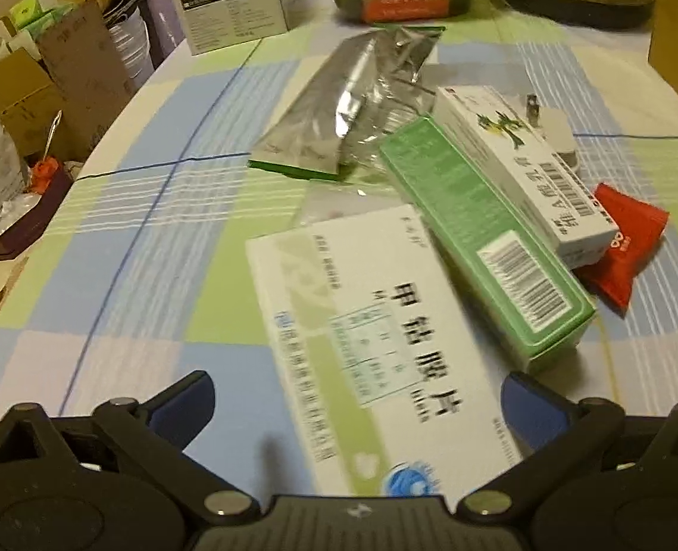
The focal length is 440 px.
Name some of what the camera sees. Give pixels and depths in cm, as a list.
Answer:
- red packet [630, 244]: 19.7 cm
- white-and-green medicine box [367, 339]: 14.9 cm
- green carton [486, 239]: 15.8 cm
- white plug adapter [555, 131]: 25.1 cm
- silver foil pouch [331, 107]: 29.6 cm

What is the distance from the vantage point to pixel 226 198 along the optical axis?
309 millimetres

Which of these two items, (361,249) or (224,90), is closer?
(361,249)

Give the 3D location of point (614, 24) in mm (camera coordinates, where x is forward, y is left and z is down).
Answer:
(390, -324, -300)

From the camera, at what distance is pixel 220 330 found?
0.236 meters

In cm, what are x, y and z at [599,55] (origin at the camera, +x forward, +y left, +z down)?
(36.3, -26.9, -23.0)

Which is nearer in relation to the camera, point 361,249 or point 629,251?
point 361,249

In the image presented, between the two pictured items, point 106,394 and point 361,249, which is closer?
point 361,249

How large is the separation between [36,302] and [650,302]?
0.405 meters

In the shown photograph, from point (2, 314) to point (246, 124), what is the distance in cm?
26.7

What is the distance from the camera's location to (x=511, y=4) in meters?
0.465

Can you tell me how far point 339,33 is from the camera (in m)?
0.469

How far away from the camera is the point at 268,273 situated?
16.4 centimetres

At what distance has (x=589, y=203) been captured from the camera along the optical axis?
0.184 m

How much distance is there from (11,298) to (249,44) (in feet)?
1.324

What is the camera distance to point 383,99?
28.9 centimetres

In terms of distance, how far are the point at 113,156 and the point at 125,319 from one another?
0.218 metres

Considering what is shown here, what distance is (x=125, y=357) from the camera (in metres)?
0.235
